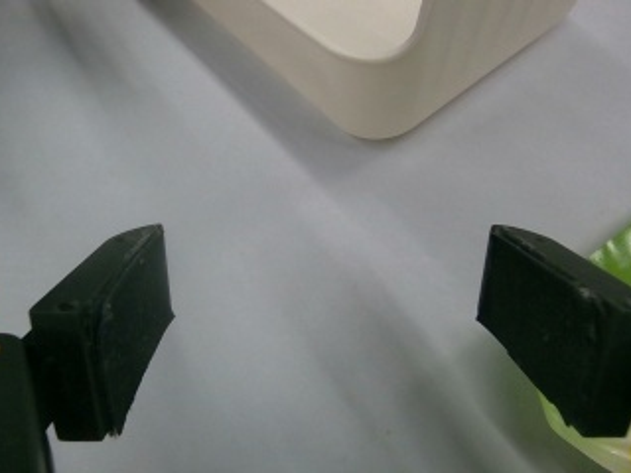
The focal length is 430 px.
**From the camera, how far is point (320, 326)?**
145 mm

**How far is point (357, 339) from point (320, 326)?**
13 mm

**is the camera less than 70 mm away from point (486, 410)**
no

